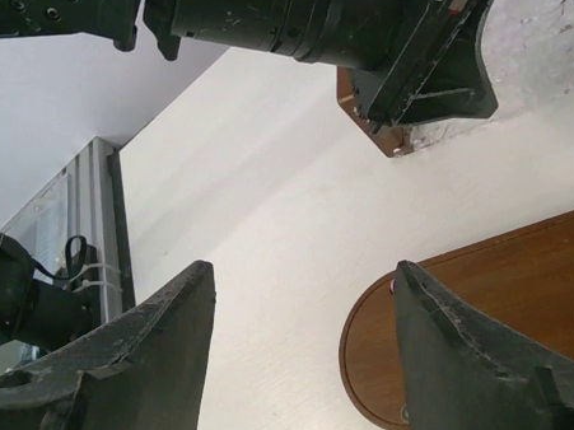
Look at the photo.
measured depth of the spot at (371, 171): 17.3 inches
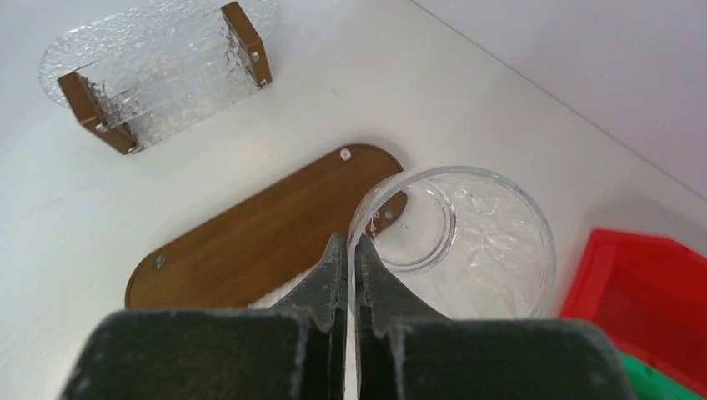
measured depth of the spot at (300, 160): 16.3 inches
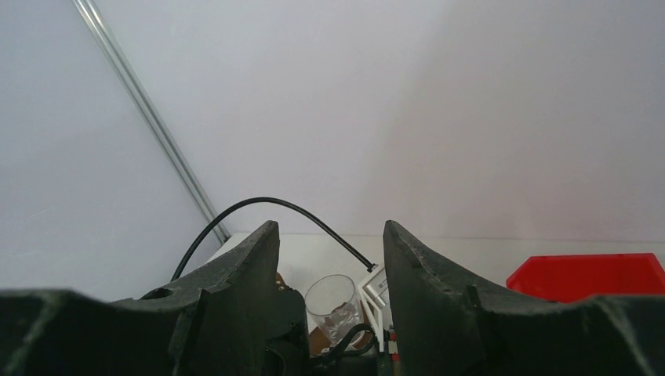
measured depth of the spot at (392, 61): 22.4 inches
